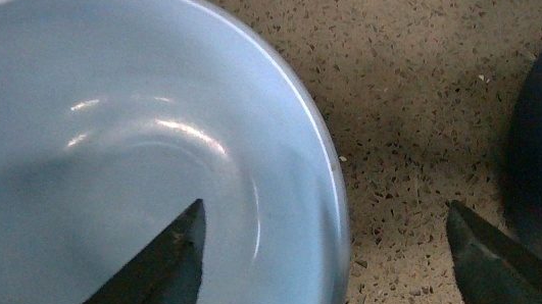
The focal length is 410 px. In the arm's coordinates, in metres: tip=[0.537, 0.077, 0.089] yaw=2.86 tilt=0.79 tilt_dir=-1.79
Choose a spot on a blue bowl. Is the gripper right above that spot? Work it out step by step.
Blue bowl: pixel (119, 101)
Where the gripper would land: (317, 210)
Error right in the image ≈ -0.067 m
Error up in the image ≈ 0.038 m
Image right, in the arm's axes = (cos(yaw), sin(yaw)) = (cos(2.86), sin(2.86)) = (-0.961, 0.278)
Image up, in the arm's axes = (-sin(yaw), cos(yaw)) = (-0.278, -0.961)
Move = error right × image right + error up × image up = -0.067 × (-0.961, 0.278) + 0.038 × (-0.278, -0.961) = (0.054, -0.055) m
Target = tip + move = (0.537, 0.077) + (0.054, -0.055) = (0.591, 0.022) m
Distance to move = √(0.054² + (-0.055)²) = 0.077 m
Lined up (within 0.02 m)? 0.077 ≥ 0.02, so no
